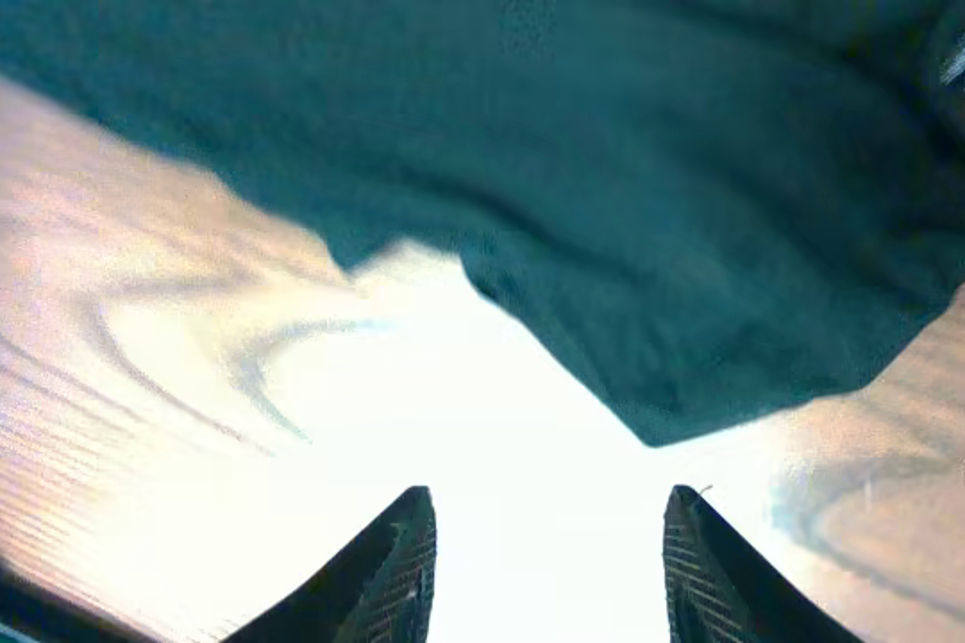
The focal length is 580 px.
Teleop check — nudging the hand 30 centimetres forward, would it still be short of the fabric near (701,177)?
no
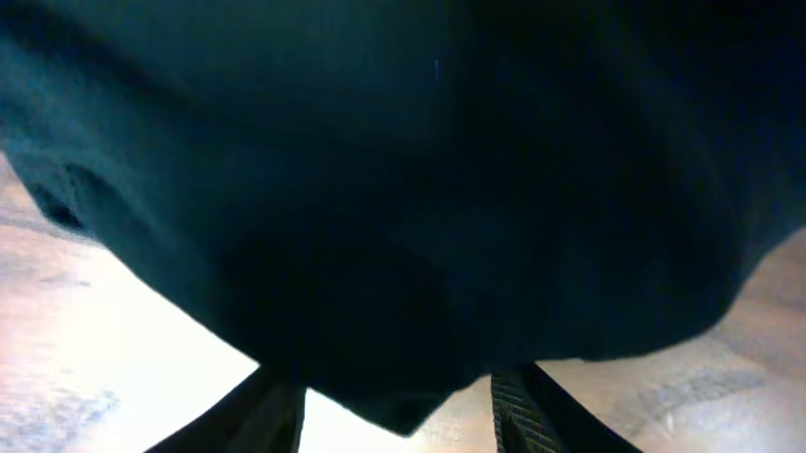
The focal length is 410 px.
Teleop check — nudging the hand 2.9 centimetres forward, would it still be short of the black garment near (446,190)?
no
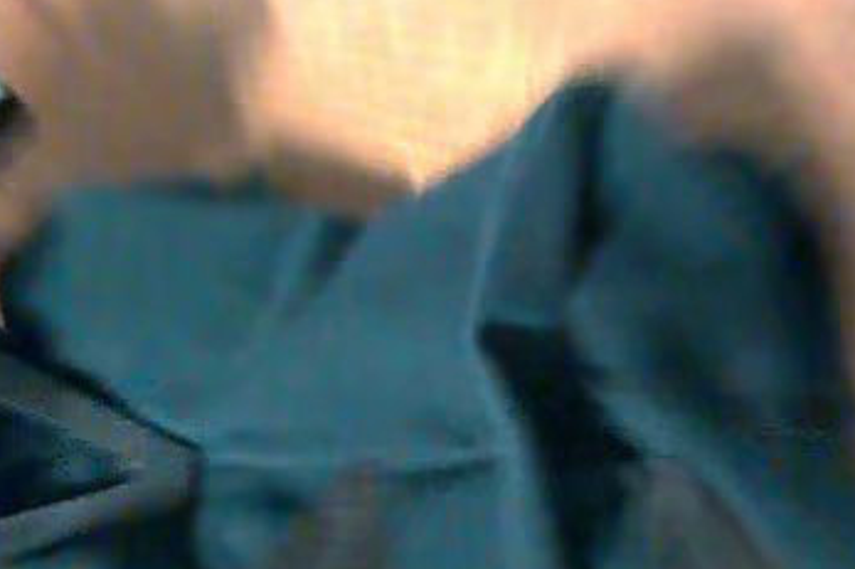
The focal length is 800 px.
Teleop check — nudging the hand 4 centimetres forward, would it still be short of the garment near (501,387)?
yes
